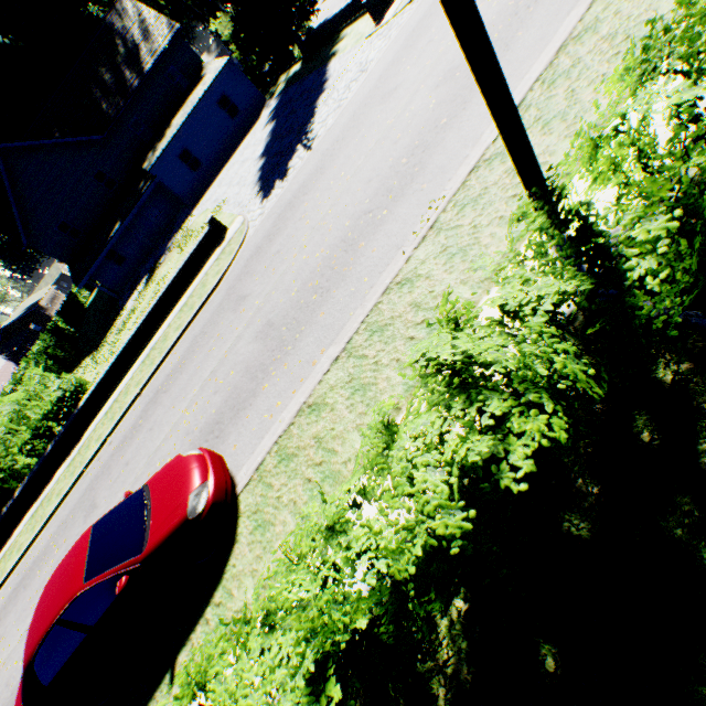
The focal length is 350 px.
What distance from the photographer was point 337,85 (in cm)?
1573

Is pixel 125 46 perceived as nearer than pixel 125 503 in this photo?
No

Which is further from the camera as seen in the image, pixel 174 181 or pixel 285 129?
pixel 174 181

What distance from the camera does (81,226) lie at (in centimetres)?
2888

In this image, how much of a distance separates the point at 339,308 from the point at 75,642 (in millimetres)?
6966

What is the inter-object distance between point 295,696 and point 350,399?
3.65 m

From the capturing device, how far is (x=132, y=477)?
33.3 ft

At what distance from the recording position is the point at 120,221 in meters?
26.2

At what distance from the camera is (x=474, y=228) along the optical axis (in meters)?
5.61

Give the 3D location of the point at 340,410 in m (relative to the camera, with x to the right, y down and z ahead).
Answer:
(-0.20, 0.93, 5.67)

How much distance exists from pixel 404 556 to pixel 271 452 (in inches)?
177

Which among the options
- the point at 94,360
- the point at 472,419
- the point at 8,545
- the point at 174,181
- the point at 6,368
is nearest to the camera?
the point at 472,419

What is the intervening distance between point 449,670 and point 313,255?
8.31 meters

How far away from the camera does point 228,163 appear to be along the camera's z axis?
25406mm

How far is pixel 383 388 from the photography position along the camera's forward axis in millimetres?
5289

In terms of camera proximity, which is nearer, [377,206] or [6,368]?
[377,206]

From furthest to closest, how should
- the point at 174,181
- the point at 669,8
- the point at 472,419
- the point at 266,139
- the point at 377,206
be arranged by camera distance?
the point at 174,181
the point at 266,139
the point at 377,206
the point at 669,8
the point at 472,419

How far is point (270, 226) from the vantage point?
494 inches

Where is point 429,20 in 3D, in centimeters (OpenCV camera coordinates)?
(256, -1112, 1180)

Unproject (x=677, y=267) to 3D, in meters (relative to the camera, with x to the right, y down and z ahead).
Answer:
(2.72, -0.71, 2.95)

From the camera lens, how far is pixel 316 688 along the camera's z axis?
2.34m

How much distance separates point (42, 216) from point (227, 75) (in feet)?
59.0

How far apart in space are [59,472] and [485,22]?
73.0 feet
